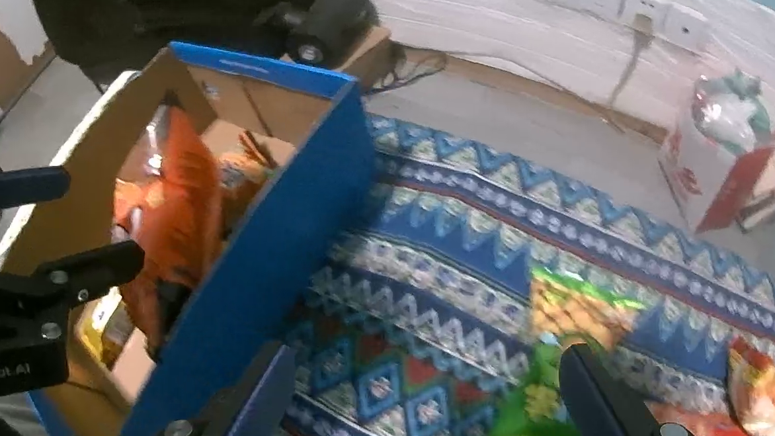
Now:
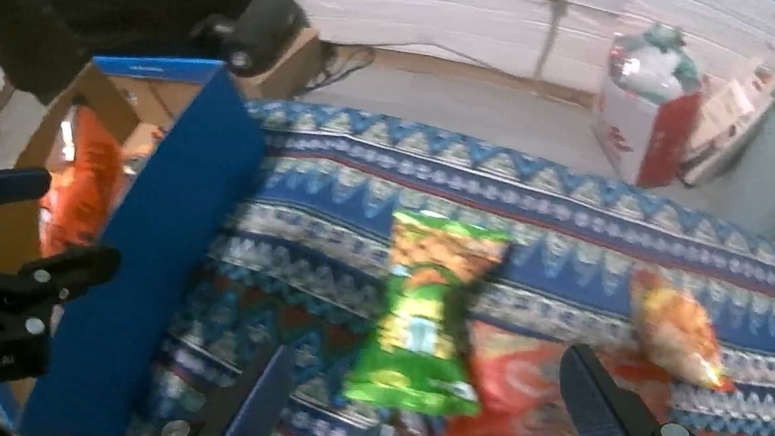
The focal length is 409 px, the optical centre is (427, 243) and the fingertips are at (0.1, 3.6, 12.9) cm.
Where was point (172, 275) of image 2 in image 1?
[272, 309]
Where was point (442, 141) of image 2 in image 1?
[574, 194]
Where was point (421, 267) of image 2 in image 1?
[569, 336]
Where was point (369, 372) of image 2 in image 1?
out of view
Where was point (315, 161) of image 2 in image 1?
[440, 198]
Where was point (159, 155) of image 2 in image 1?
[284, 178]
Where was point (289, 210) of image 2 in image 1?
[413, 251]
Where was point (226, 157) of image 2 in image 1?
[341, 181]
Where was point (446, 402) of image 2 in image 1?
out of view
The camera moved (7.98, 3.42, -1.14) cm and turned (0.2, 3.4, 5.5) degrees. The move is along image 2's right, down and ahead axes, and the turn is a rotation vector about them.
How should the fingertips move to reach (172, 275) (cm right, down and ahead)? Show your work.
Same point in image 1: (272, 309)
Lens distortion: too large to triangulate
Estimated depth ≈ 27.0 cm
Right of the camera ≈ -19.6 cm
Down from the camera ≈ 2.5 cm
From the fingertips = (right, down, depth) - fingertips = (-19.6, 2.5, 27.0) - (0.1, 3.6, 12.9) = (-19.7, -1.1, 14.1) cm
Between the fingers? no
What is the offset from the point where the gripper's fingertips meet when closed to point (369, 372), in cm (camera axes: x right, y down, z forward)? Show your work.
Same point in image 1: out of view, so can't triangulate
Estimated depth ≈ 23.3 cm
Right of the camera ≈ -3.4 cm
Down from the camera ≈ 7.7 cm
From the fingertips = (right, down, depth) - fingertips = (-3.4, 7.7, 23.3) - (0.1, 3.6, 12.9) = (-3.5, 4.1, 10.4) cm
Between the fingers? no
